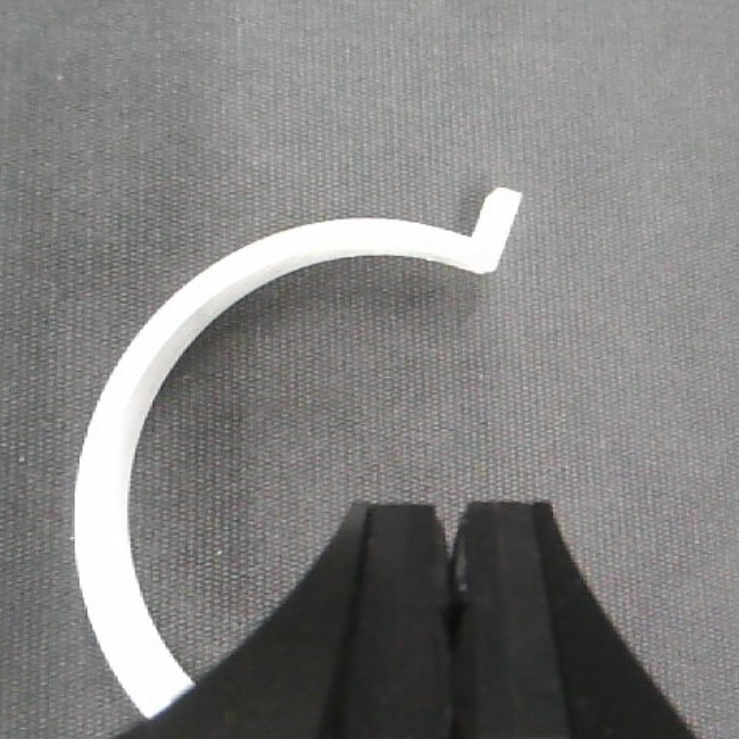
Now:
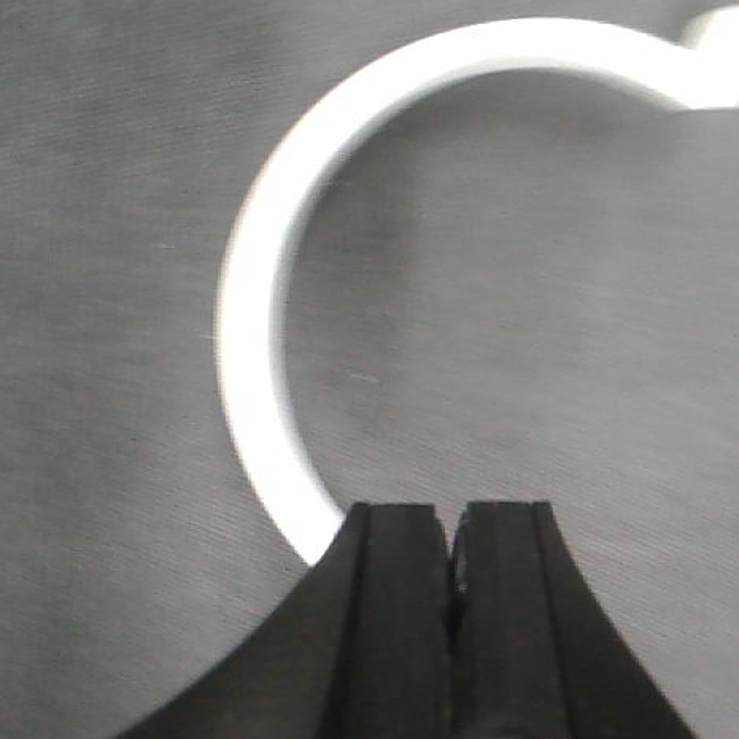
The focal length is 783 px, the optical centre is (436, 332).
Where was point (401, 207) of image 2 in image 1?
[237, 390]
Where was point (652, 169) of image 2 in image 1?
[454, 327]
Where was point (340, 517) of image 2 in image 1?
hidden
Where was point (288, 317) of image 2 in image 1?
[141, 505]
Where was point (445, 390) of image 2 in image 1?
[299, 552]
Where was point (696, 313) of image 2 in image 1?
[516, 445]
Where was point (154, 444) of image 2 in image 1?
[17, 651]
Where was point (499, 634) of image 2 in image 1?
on the gripper
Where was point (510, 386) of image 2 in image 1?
hidden
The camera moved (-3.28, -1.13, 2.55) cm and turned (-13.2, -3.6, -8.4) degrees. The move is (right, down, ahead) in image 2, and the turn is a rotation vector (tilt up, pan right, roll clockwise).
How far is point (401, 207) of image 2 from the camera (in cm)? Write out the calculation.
Match in image 1: (237, 390)
Lens distortion: small
With the camera's turn undone = (237, 390) rotated by (13.2, 3.6, 8.4) degrees = (293, 183)
Shift in x = 293 − 401 = -108 px
Pixels from centre = 293 − 436 = -143 px
Depth = (focal length × move right − pixels from centre × move ahead) ÷ shift = (783 × (-3.28) − (-143) × 2.55) ÷ (-108) = (-2568.24 − (-364.65)) ÷ (-108) = -2203.59 ÷ (-108) = 20.4 cm
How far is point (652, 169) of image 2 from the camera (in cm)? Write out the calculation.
Match in image 1: (454, 327)
Lens distortion: small
With the camera's turn undone = (454, 327) rotated by (13.2, 3.6, 8.4) degrees = (519, 150)
Shift in x = 519 − 652 = -133 px
Pixels from centre = 519 − 436 = 83 px
Depth = (focal length × move right − pixels from centre × move ahead) ÷ shift = (783 × (-3.28) − 83 × 2.55) ÷ (-133) = (-2568.24 − 211.65) ÷ (-133) = -2779.89 ÷ (-133) = 20.9 cm
